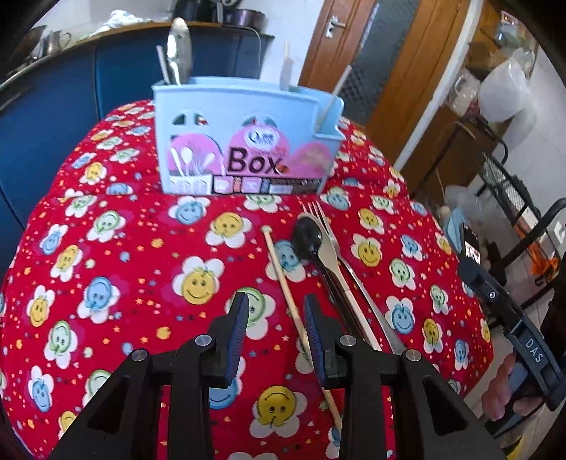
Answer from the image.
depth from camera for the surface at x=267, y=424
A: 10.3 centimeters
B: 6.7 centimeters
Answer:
A: 10.3 centimeters
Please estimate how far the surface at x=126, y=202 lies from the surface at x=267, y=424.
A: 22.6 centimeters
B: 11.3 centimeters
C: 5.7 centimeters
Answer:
A: 22.6 centimeters
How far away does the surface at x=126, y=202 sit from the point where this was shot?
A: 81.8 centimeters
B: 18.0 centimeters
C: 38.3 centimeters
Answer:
B: 18.0 centimeters
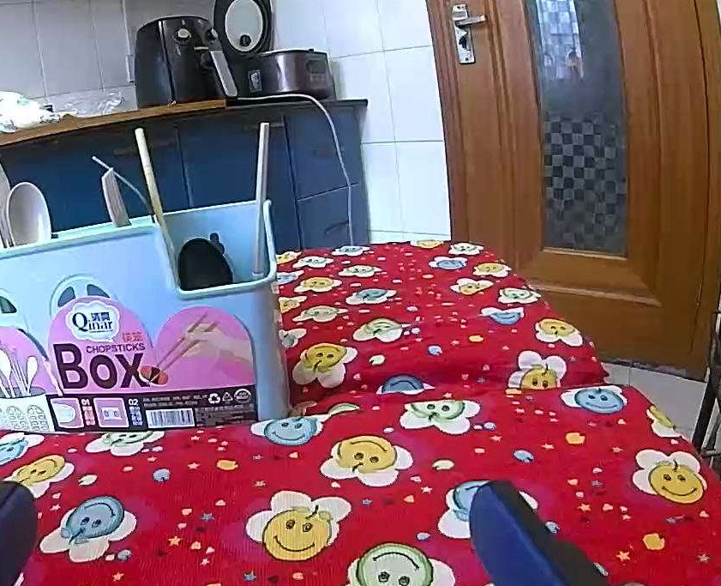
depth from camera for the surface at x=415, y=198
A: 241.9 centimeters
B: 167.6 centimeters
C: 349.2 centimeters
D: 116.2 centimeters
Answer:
B: 167.6 centimeters
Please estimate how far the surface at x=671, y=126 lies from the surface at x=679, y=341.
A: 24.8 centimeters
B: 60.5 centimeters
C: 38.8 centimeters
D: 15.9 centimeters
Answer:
B: 60.5 centimeters
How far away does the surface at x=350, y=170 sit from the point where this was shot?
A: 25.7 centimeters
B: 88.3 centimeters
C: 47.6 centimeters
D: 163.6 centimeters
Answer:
D: 163.6 centimeters
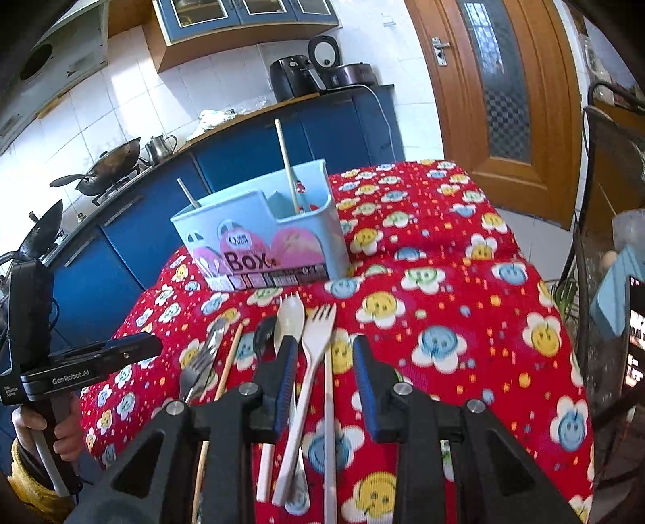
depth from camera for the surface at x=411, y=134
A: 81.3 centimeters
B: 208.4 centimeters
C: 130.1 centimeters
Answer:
C: 130.1 centimeters
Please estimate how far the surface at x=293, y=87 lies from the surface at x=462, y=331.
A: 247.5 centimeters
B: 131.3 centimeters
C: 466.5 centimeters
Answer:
B: 131.3 centimeters
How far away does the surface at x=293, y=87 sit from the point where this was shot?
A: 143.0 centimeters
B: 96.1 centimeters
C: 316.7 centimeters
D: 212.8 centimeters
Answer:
B: 96.1 centimeters
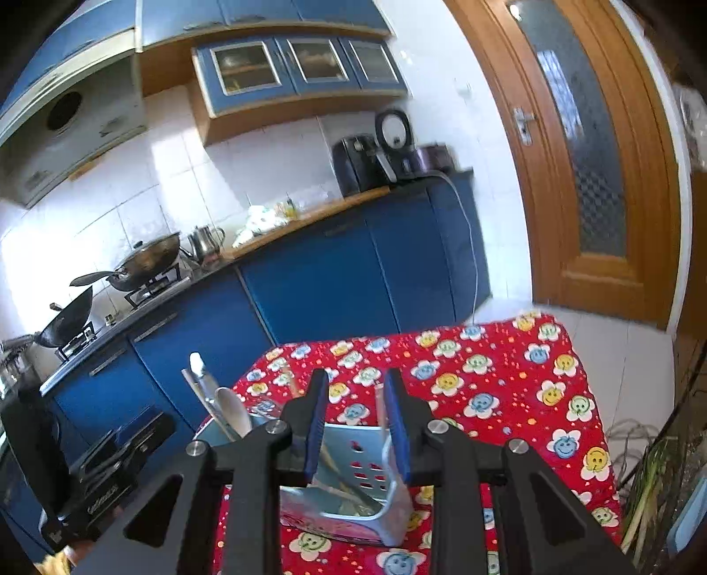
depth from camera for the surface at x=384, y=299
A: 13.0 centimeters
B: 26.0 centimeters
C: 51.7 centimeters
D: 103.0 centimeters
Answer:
D: 103.0 centimeters
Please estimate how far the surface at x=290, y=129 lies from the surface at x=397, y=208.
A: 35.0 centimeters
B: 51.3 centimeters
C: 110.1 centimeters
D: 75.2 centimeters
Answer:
D: 75.2 centimeters
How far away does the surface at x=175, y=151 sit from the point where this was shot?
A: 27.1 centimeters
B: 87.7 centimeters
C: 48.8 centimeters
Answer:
B: 87.7 centimeters
